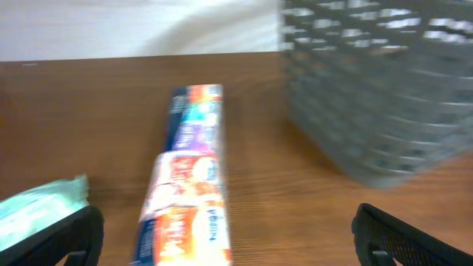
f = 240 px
1. Holding the teal packet at column 38, row 207 still, which way must the gripper be shifted, right or left as the camera sees it, to end up at the teal packet at column 38, row 207?
Left
2. Would panning the wrist camera slightly right bring the teal packet at column 38, row 207 nearer the image centre?
No
